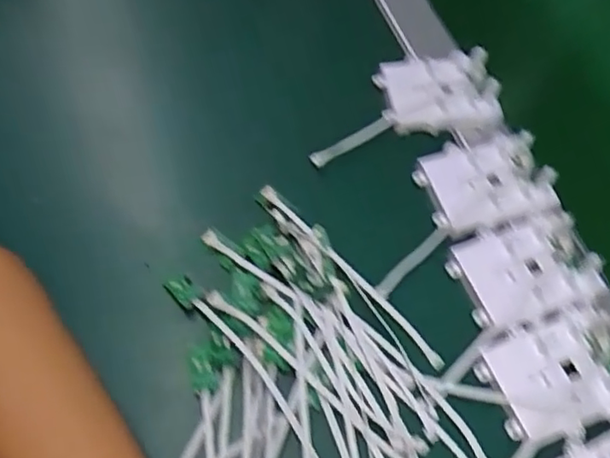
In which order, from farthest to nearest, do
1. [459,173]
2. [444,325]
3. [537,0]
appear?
[537,0], [459,173], [444,325]

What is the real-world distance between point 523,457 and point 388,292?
12.2cm

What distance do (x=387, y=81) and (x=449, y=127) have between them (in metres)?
0.061

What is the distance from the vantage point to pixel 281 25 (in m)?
0.579

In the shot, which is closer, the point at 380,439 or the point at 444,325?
the point at 380,439

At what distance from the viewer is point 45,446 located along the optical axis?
287 mm

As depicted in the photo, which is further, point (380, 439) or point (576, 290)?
point (576, 290)

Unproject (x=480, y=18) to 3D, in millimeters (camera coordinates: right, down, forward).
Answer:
(274, -327, 966)

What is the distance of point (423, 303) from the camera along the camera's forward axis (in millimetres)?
395

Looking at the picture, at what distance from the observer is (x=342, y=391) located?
363 millimetres

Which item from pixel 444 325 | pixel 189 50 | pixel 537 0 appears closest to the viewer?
pixel 444 325

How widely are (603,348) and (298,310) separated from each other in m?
0.185

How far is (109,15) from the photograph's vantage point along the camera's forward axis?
0.582 metres

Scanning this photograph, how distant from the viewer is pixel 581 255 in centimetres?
40.2

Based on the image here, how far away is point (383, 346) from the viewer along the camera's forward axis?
0.380 metres

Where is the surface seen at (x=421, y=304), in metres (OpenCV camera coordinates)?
(0.074, 0.048, 0.395)

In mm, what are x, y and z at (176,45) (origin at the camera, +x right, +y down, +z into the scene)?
(-128, -181, 615)

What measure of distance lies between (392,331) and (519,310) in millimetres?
81

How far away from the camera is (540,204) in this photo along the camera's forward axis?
0.426m

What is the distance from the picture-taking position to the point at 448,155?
1.452ft

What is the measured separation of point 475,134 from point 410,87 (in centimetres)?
6.2

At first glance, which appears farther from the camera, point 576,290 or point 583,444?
point 576,290

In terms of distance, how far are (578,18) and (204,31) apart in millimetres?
650
